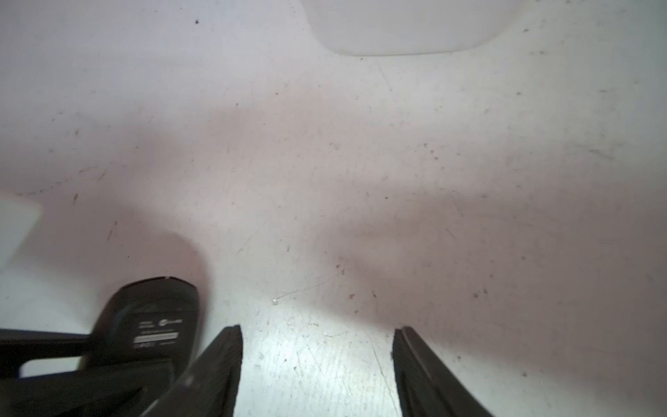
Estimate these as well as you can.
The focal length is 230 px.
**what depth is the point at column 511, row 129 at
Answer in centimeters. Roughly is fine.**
16 cm

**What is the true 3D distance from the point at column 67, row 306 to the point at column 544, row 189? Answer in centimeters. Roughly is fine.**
38 cm

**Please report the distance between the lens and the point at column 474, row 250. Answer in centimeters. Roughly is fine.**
15 cm

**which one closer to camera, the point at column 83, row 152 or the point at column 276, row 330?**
the point at column 276, row 330

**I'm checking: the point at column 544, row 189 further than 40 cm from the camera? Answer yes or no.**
no

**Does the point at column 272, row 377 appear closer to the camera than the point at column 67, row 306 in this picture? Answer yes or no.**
yes

